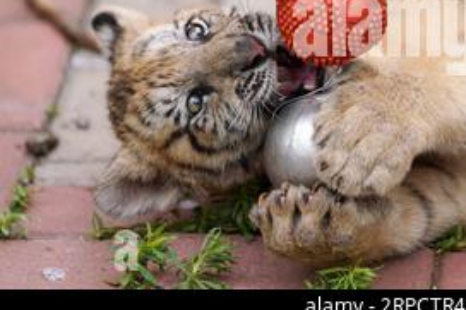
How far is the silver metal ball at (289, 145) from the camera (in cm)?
423.8
